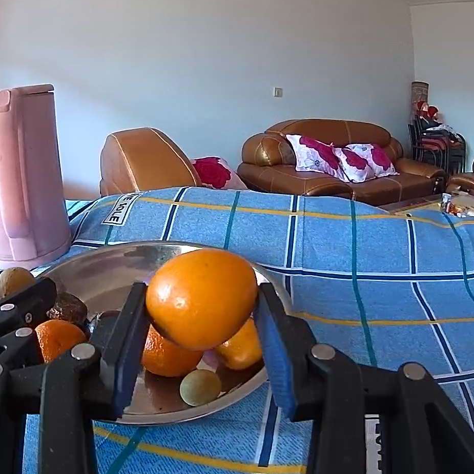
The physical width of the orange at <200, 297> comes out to 3 cm.
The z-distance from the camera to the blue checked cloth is 27 cm.
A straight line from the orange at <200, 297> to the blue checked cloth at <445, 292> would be 34 cm long.
